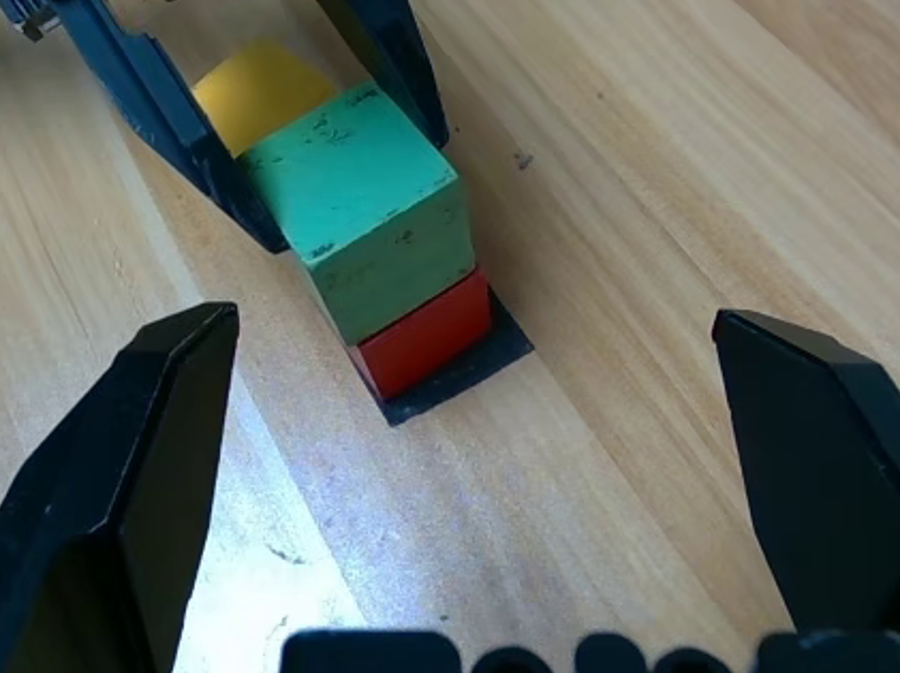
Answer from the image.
width of the green block at pixel (366, 204) in scene ... 40 mm
camera range to the green block at pixel (366, 204) ... 195 mm
